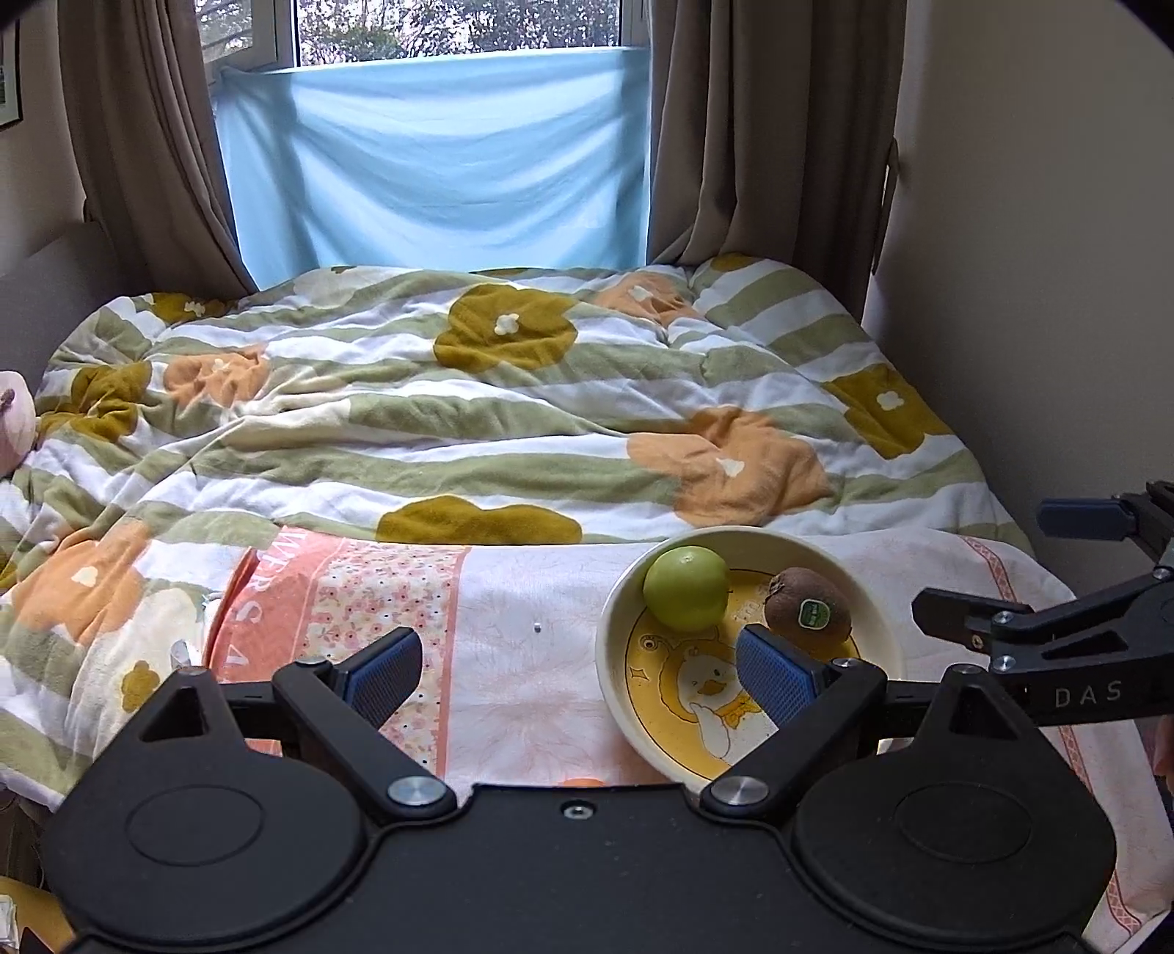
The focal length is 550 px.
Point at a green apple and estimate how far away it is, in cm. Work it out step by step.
Pixel: (687, 584)
Opposite edges: (686, 546), (686, 632)
Size in pixels = 632 - 546 = 86 px
Physical size: about 5.3 cm
Distance = focal length * physical size / size in pixels = 550 * 5.3 / 86 = 33.9 cm
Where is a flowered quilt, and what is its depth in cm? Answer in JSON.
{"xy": [523, 405], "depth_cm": 81.4}
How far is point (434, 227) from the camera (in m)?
1.299
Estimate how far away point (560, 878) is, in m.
0.048
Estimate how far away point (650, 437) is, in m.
0.770
